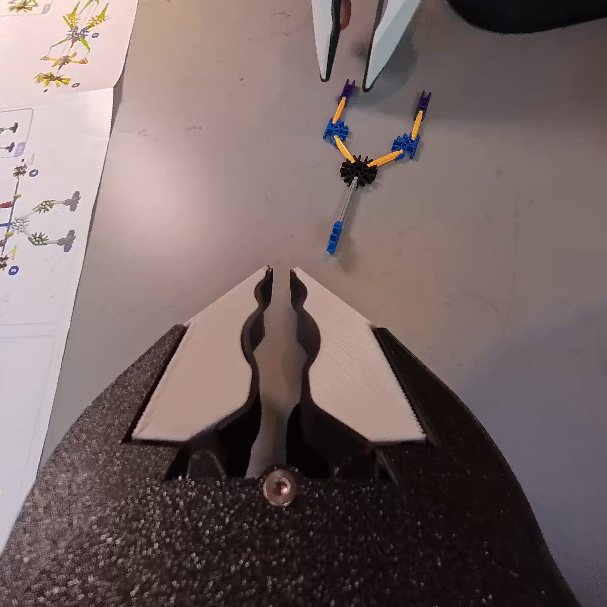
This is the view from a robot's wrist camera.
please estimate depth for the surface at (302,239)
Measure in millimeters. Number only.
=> 178
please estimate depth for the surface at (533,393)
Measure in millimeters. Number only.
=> 150
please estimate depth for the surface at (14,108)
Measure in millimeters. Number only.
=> 216
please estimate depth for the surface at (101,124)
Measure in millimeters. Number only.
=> 210
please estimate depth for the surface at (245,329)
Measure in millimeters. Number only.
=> 93
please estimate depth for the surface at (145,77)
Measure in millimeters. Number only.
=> 224
